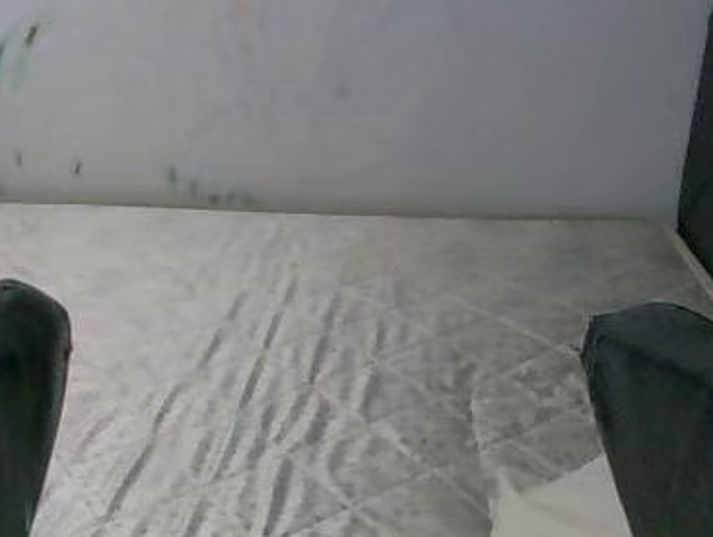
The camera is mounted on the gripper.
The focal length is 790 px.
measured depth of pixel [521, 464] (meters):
0.773
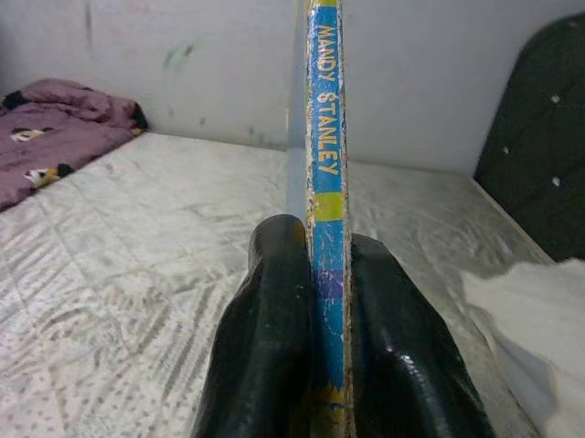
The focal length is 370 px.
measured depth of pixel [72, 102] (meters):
1.321
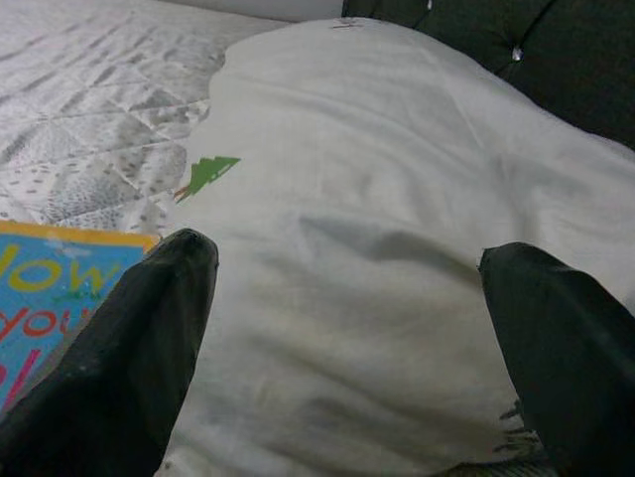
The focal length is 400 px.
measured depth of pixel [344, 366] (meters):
0.175
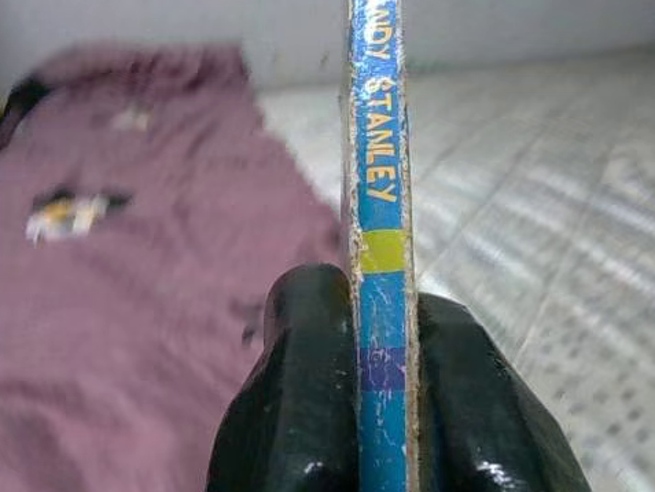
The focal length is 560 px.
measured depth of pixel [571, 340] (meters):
0.353
